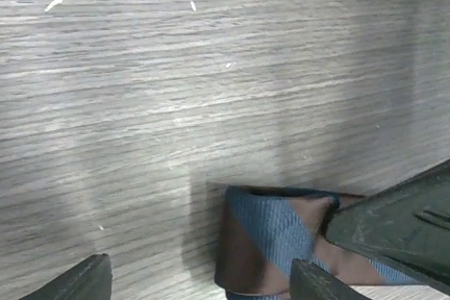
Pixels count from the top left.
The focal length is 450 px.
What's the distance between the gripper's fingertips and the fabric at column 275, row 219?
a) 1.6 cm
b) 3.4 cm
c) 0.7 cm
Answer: b)
